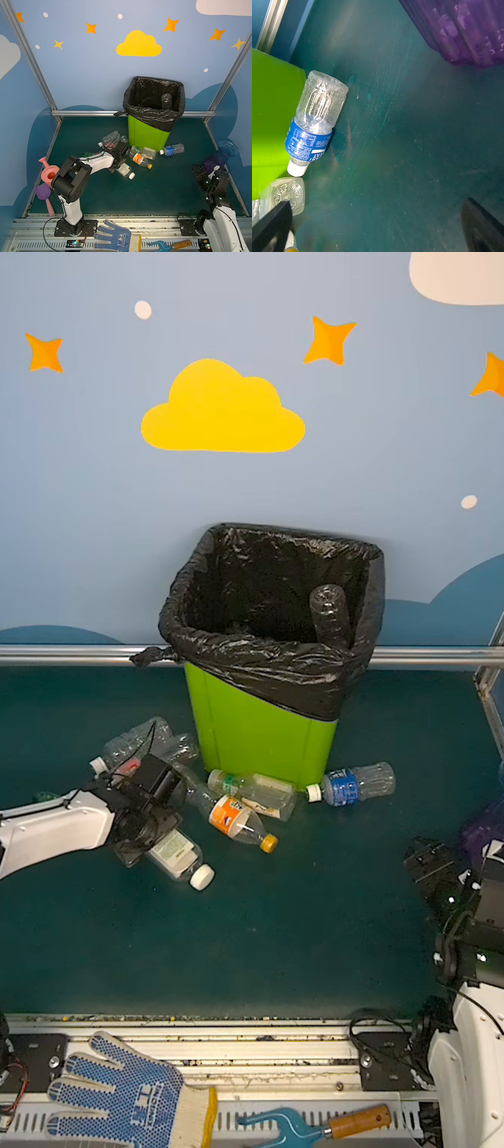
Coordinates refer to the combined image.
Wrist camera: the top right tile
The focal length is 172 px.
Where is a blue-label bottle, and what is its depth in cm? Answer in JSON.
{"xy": [309, 142], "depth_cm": 25.2}
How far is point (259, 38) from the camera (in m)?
0.428
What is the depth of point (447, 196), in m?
0.147
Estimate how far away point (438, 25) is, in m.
0.102
